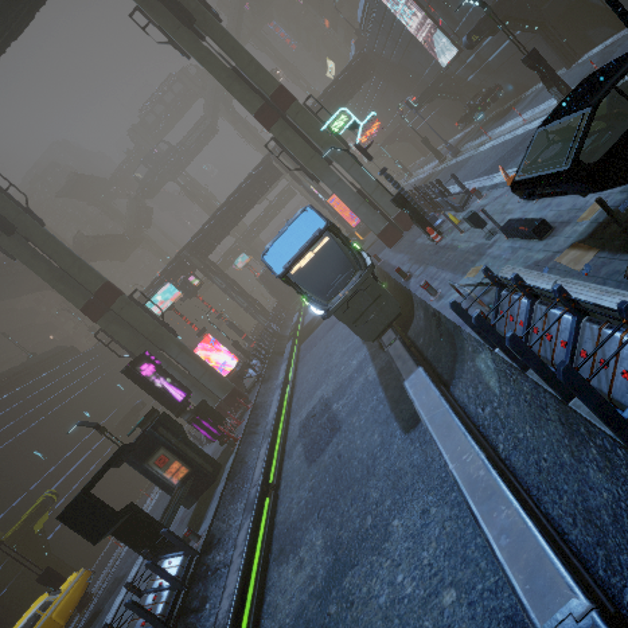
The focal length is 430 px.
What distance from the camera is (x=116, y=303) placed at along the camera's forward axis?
24275 millimetres

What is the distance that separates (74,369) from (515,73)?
42.1 metres

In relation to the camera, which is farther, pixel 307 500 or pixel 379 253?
pixel 379 253

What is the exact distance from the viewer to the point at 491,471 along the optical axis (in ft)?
20.9

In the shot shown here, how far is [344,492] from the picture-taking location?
1119 centimetres

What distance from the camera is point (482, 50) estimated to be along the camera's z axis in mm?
25667

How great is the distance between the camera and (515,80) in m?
25.8

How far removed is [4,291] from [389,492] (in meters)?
51.8

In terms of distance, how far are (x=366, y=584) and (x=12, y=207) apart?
24.8 metres

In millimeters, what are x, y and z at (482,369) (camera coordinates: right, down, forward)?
(3593, 1152, 8945)

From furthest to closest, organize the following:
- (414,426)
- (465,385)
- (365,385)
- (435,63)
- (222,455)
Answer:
(435,63) → (222,455) → (365,385) → (414,426) → (465,385)

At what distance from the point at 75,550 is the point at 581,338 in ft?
105

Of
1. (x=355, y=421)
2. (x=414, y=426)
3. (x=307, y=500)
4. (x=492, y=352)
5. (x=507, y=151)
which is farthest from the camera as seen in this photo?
(x=507, y=151)

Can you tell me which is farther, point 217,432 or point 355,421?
point 217,432

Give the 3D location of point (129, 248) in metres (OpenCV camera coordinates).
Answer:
(-33.49, -12.39, 81.57)

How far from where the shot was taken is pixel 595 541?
5.07m

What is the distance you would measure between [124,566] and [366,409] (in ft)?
47.9

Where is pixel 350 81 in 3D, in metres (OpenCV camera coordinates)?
(3.66, -22.79, 40.64)

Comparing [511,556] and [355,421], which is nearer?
[511,556]

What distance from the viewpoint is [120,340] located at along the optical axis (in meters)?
24.7

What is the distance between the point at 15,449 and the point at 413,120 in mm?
44691

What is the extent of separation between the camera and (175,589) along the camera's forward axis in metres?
12.3

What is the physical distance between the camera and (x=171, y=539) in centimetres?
1333
